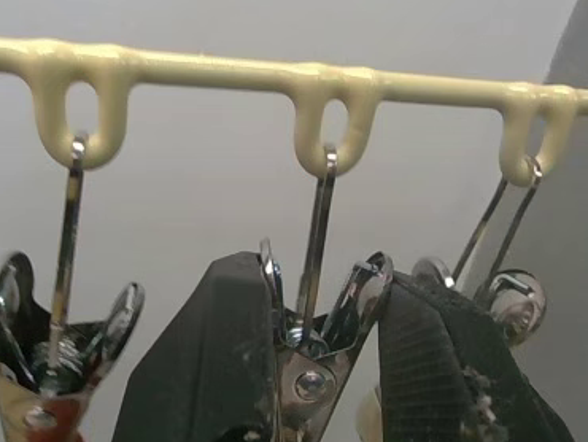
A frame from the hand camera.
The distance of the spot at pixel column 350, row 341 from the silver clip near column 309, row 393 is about 13 millimeters.
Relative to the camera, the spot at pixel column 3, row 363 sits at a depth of 109 millimeters.
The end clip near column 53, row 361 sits 108 millimeters from the camera.
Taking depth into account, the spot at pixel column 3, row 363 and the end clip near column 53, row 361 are 10 millimeters apart.
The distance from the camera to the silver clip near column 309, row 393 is 112 millimeters.
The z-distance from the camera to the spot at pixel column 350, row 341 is 108 millimeters.
